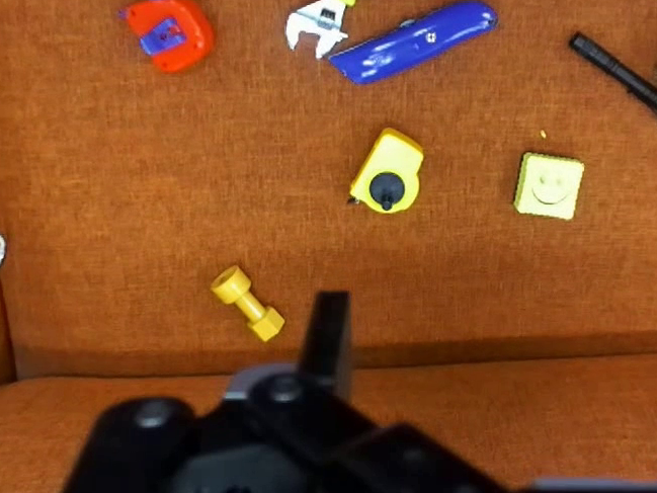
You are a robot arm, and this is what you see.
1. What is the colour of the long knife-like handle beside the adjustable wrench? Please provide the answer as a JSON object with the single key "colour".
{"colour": "blue"}
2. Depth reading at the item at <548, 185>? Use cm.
Approximately 64.1 centimetres
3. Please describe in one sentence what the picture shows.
The picture shows several small tools and other objects spread out on an orange-brown fabric surface, with a blurred dark gripper in the foreground.
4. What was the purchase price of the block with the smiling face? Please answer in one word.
Unknown
